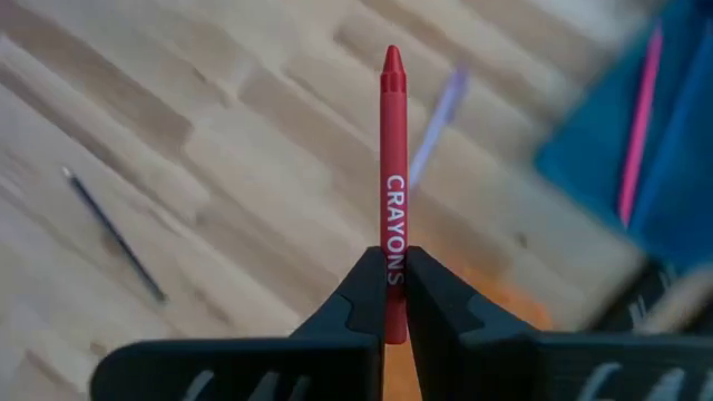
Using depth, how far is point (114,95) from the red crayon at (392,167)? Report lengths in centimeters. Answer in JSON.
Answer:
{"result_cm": 37.4}
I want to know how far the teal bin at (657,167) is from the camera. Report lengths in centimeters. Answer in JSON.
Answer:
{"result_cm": 29.2}
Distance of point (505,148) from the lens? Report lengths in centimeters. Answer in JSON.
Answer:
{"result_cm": 30.8}
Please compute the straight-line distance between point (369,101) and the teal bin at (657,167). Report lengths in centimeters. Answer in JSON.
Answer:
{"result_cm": 24.5}
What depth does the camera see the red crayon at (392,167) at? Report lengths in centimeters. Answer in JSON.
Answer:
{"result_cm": 9.7}
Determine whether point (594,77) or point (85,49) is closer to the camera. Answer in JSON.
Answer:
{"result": "point (594,77)"}
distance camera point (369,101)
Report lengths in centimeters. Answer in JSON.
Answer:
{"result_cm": 32.1}
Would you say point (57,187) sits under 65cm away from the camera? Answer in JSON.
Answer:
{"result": true}
